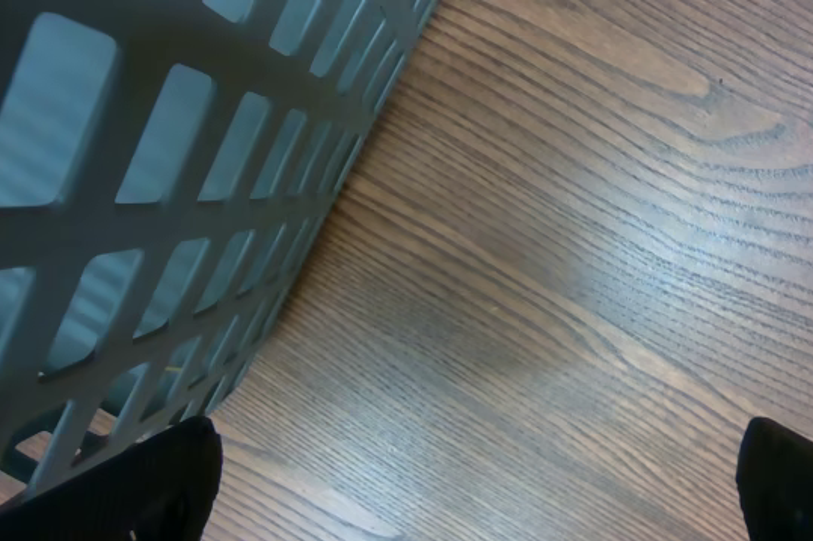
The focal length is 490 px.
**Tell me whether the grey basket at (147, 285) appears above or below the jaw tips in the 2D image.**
Above

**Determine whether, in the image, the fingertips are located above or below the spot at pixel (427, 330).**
Below

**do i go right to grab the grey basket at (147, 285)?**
No

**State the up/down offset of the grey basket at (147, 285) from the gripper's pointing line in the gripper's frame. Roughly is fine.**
Up 0.02 meters

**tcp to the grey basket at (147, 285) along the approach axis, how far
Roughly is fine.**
0.03 meters

